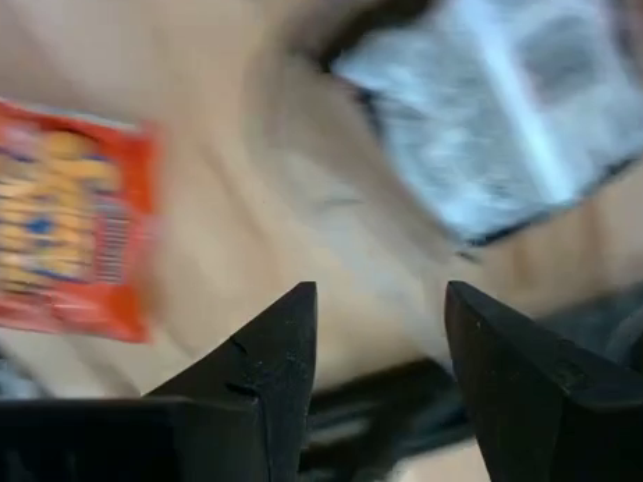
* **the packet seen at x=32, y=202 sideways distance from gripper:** Left by 14.8cm.
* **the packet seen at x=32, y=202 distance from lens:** 19.9cm.
